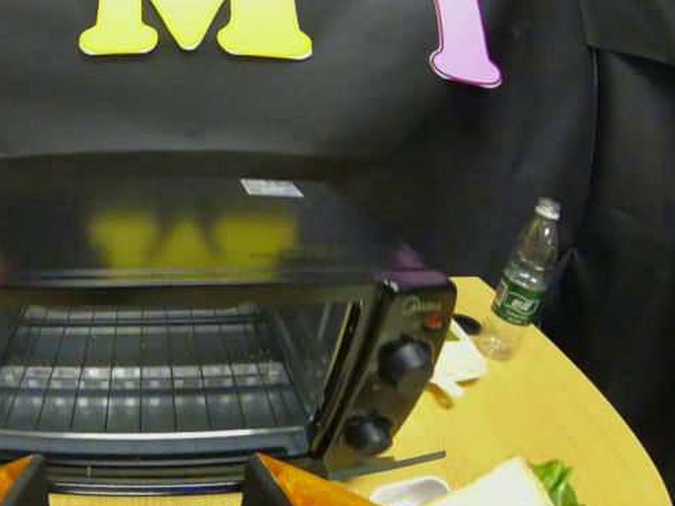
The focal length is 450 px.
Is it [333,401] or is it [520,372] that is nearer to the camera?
[333,401]

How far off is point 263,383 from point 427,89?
0.59m

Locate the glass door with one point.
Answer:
(134,472)

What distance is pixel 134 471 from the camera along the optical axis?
0.23 metres

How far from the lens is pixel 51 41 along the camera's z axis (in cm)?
43.8

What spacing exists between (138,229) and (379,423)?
204 mm

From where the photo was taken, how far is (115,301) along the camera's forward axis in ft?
0.55

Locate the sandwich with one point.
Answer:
[511, 502]

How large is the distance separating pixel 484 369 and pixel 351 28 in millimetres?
554

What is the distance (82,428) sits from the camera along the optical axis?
230mm

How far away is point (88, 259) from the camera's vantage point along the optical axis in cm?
18.2

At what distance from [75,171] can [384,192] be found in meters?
0.47

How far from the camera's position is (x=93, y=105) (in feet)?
1.62

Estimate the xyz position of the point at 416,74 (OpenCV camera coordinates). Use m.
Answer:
(0.157, -0.322, 0.662)

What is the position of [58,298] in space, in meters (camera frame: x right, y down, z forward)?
(-0.117, 0.021, 0.157)

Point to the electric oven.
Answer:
(162, 338)

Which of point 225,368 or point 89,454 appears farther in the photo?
point 225,368

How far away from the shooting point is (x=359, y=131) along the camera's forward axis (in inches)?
25.98

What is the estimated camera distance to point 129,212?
0.25 m

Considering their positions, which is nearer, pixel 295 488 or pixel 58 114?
pixel 295 488

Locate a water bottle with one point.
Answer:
[522, 279]
